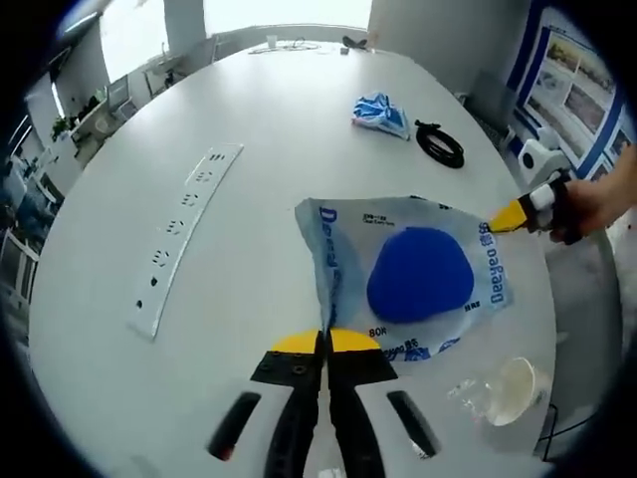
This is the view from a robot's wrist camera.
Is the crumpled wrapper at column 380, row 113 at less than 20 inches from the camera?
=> yes
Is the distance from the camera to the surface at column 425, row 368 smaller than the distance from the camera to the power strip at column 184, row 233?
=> yes
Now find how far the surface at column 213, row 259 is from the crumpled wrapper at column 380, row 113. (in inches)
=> about 14.4 inches
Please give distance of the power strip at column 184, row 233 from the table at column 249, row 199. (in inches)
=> about 3.5 inches
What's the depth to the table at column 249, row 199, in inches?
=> about 9.3 inches
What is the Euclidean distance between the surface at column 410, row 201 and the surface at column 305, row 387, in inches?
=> about 5.8 inches
